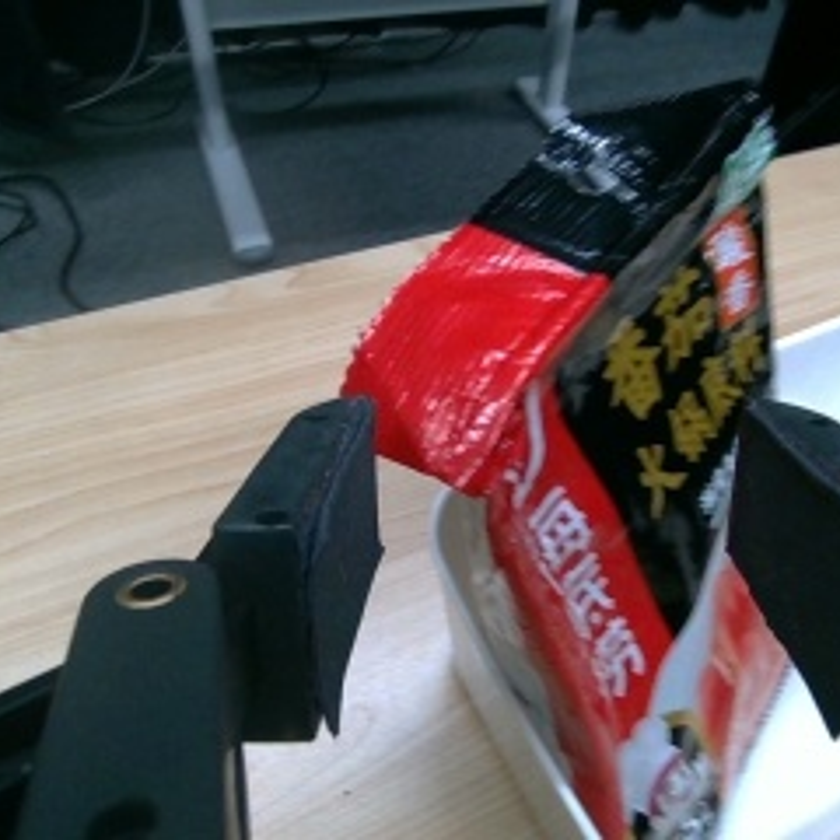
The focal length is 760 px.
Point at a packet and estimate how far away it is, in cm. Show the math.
Location: (589, 421)
Endpoints: (554, 132), (572, 783)
Size in pixels = √((572 - 554)² + (783 - 132)²) = 651 px
True size ≈ 14.7 cm
Depth = focal length × true size / size in pixels = 760 × 14.7 / 651 = 17.2 cm
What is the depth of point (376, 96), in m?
1.785
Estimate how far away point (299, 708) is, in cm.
7.6
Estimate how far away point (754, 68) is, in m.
2.096
